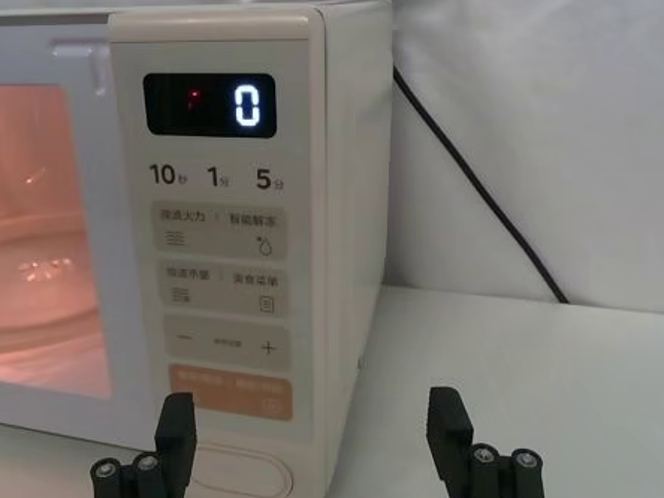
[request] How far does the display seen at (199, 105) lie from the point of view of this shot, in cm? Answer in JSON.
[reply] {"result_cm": 22.3}
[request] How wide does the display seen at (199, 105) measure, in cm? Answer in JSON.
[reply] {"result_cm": 2.3}
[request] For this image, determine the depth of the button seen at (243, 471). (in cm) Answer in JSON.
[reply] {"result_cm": 28.3}
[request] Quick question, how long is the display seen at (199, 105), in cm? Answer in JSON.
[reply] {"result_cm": 5.1}
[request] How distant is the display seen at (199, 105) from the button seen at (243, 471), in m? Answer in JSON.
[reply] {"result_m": 0.176}
